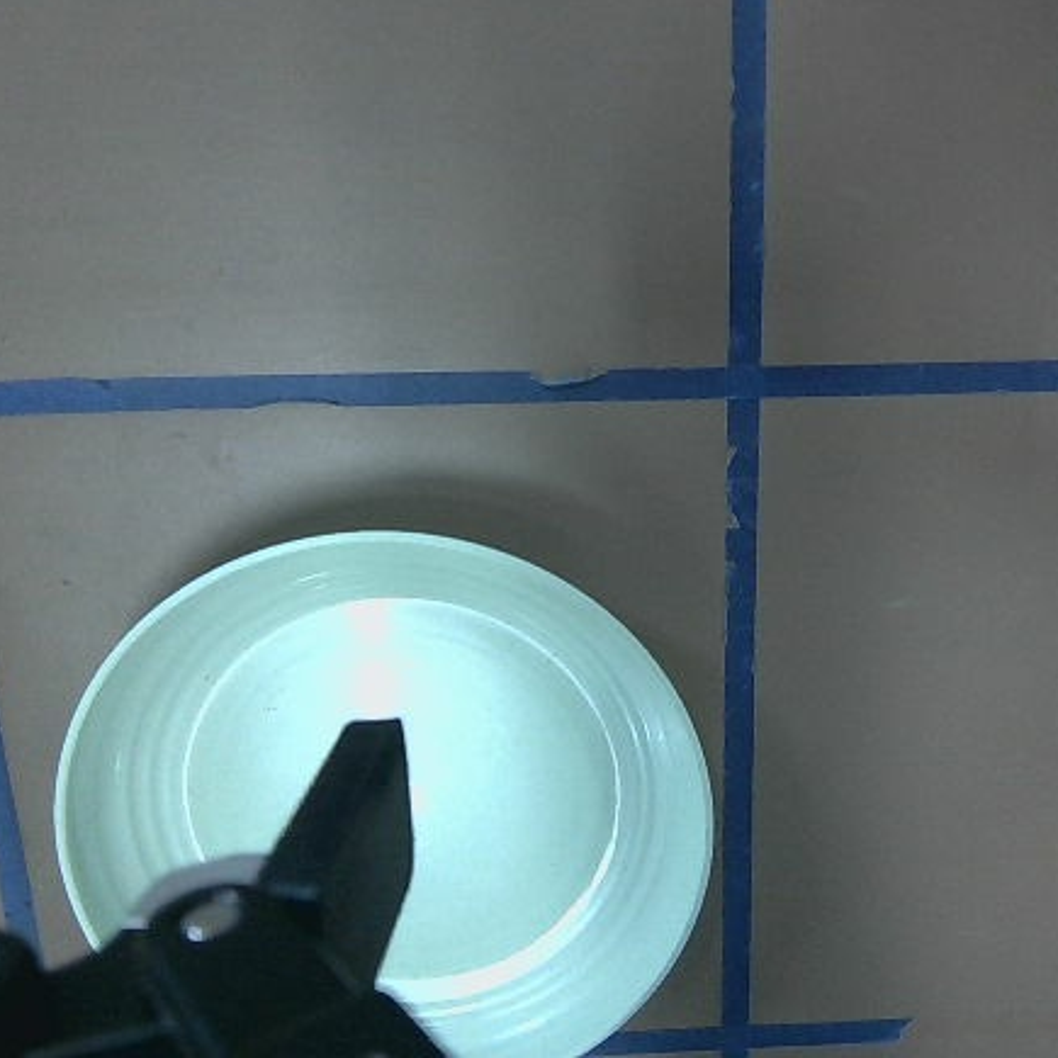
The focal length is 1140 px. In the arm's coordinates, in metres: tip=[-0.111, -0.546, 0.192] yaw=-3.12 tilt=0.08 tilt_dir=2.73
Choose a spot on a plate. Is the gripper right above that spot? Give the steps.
Plate: pixel (558, 767)
Going straight down, the gripper lands at: (668, 448)
Offset right in the image: about -0.037 m
Offset up in the image: about -0.102 m
Image right, in the arm's axes = (cos(yaw), sin(yaw)) = (cos(-3.12), sin(-3.12)) = (-1.000, -0.022)
Image up, in the arm's axes = (-sin(yaw), cos(yaw)) = (0.022, -1.000)
Move = offset right * image right + offset up * image up = -0.037 * (-1.000, -0.022) + (-0.102) * (0.022, -1.000) = (0.035, 0.103) m
Goal = tip + move = (-0.111, -0.546) + (0.035, 0.103) = (-0.076, -0.443) m
Length of the move = sqrt(0.035^2 + 0.103^2) = 0.109 m
Lined up (within 0.02 m)? 0.109 >= 0.02, so no
